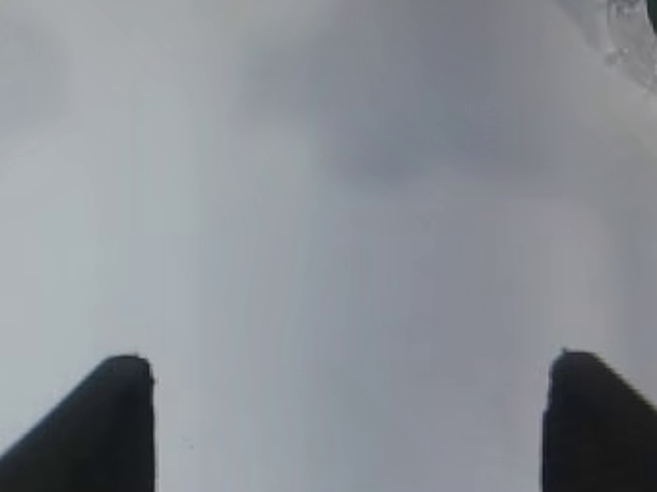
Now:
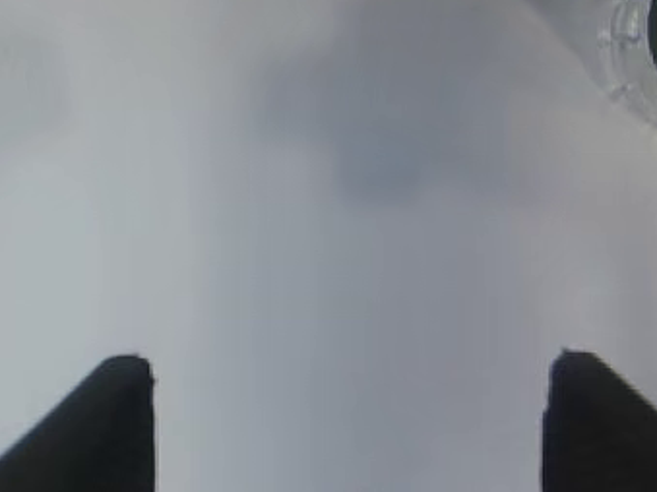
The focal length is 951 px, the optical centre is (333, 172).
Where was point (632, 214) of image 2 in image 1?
[631, 179]
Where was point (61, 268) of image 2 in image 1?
[56, 237]
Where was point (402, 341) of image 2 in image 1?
[399, 309]
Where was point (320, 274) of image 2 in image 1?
[317, 241]
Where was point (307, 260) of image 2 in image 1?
[303, 228]
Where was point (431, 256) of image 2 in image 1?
[428, 223]
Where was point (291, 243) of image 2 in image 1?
[288, 211]
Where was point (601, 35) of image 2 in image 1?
out of view
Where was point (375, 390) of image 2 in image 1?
[372, 357]
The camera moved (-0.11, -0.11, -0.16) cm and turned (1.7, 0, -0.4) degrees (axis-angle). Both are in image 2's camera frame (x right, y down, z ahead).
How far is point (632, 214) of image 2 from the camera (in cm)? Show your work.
Match in image 1: (631, 179)
Lens distortion: small
Without the rotation = (631, 179) rotated by (-1.7, 0, 0.4) degrees = (631, 209)
Parallax in y = 209 - 214 = -5 px, too small to triangulate
Depth by eye: about 27.7 cm
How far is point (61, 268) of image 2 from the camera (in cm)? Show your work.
Match in image 1: (56, 237)
Lens distortion: small
Without the rotation = (56, 237) rotated by (-1.7, 0, 0.4) degrees = (55, 263)
Parallax in x = 55 - 61 = -6 px, too small to triangulate
Depth by eye: about 24.8 cm
